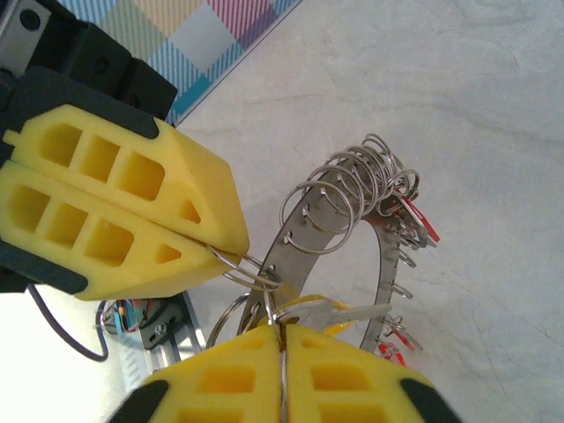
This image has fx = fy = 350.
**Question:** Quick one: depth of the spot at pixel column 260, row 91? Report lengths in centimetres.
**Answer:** 51.1 cm or so.

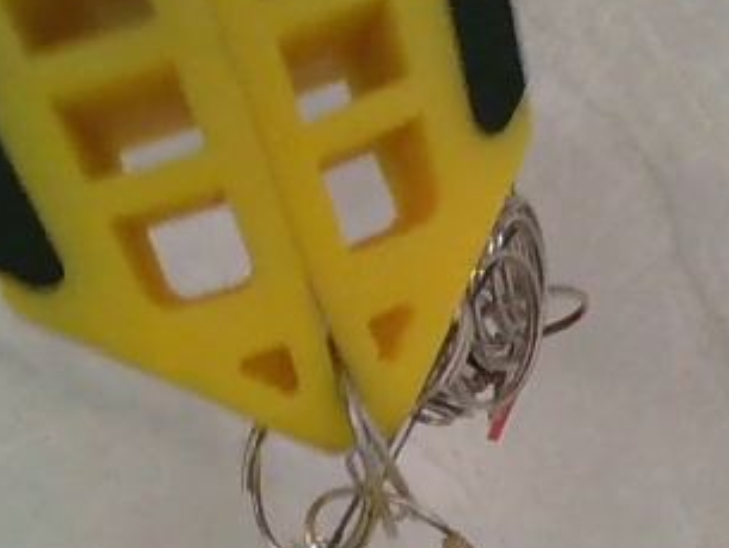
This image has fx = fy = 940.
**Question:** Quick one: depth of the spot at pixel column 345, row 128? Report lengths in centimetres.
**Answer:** 8.4 cm or so.

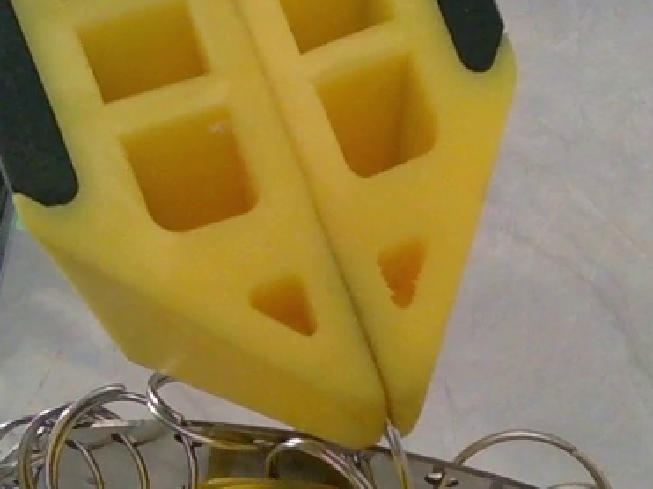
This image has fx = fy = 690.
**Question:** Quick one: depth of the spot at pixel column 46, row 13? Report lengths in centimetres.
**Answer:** 6.6 cm or so.

